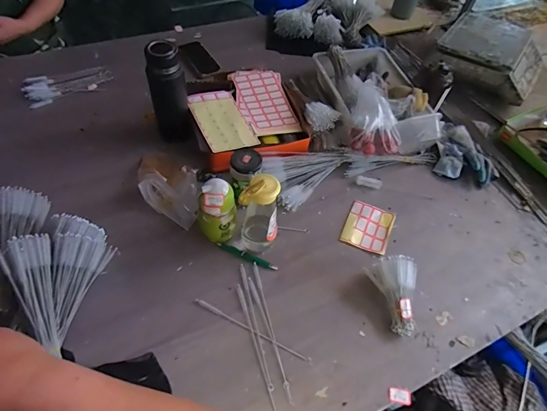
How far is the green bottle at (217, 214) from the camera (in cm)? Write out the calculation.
Edge pixels: (217, 177), (217, 243)
Actual span across the line of sight ≈ 12.9 cm
Span in pixels = 243 - 177 = 66 px
Focal length ≈ 360 px
Depth = focal length * actual span / span in pixels = 360 * 12.9 / 66 = 70.4 cm
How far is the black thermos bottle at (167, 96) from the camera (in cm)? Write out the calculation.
Edge pixels: (158, 39), (178, 141)
Actual span across the line of sight ≈ 23.4 cm
Span in pixels = sqrt((178 - 158)^2 + (141 - 39)^2) = 104 px
Depth = focal length * actual span / span in pixels = 360 * 23.4 / 104 = 81.0 cm
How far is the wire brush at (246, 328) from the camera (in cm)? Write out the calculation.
Edge pixels: (194, 299), (305, 360)
Actual span across the line of sight ≈ 23.1 cm
Span in pixels = sqrt((305 - 194)^2 + (360 - 299)^2) = 127 px
Depth = focal length * actual span / span in pixels = 360 * 23.1 / 127 = 65.5 cm
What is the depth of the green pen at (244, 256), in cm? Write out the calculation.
Edge pixels: (218, 244), (277, 269)
Actual span across the line of sight ≈ 13.3 cm
Span in pixels = sqrt((277 - 218)^2 + (269 - 244)^2) = 64 px
Depth = focal length * actual span / span in pixels = 360 * 13.3 / 64 = 74.8 cm
